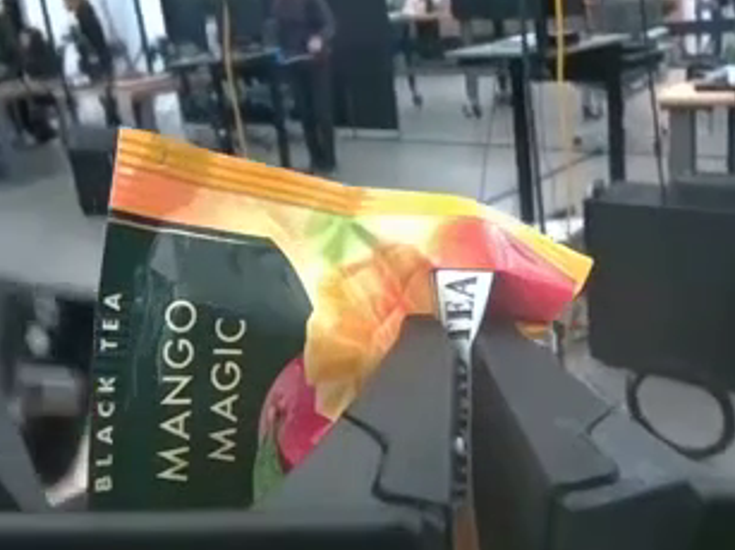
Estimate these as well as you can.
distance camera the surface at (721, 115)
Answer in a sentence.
The surface at (721, 115) has a depth from the camera of 9 ft.
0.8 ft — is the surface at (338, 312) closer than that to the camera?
yes
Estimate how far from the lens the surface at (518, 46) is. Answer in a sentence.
The surface at (518, 46) is at a depth of 9 ft.
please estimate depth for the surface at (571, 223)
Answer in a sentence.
The distance from the camera to the surface at (571, 223) is 11 ft.
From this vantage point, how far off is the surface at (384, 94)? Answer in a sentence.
In camera coordinates, the surface at (384, 94) has a depth of 18 ft.
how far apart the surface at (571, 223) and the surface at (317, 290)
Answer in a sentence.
The vector from the surface at (571, 223) to the surface at (317, 290) has a length of 11 ft.
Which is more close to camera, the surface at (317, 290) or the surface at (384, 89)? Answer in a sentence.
Looking at the surface at (317, 290) and the surface at (384, 89), what sits nearer the lens is the surface at (317, 290).
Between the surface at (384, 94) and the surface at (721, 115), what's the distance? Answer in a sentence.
The segment joining the surface at (384, 94) and the surface at (721, 115) has a length of 10 ft.
